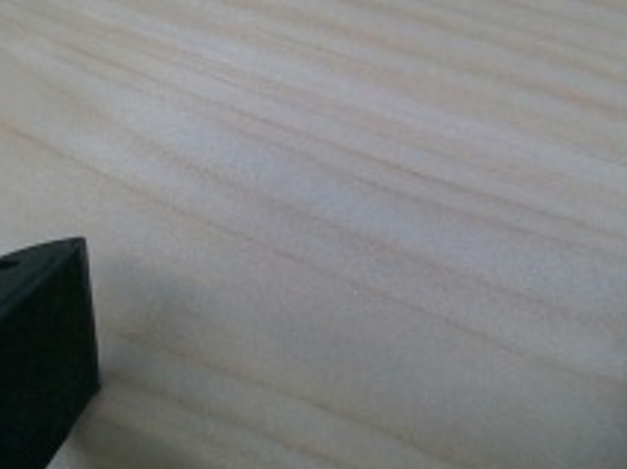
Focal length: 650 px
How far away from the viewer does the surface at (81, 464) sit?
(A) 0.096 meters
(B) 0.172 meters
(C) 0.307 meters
(A)
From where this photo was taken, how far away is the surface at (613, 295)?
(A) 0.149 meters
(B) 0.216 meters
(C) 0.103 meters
(C)
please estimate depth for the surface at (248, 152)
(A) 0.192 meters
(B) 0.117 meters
(B)
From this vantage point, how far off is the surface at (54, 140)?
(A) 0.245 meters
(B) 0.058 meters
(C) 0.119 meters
(C)
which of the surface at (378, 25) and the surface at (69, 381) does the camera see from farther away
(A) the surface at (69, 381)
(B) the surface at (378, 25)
(B)
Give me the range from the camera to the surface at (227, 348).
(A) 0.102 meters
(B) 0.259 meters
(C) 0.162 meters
(A)
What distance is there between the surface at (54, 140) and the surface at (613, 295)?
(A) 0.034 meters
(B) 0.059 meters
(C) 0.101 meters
(C)
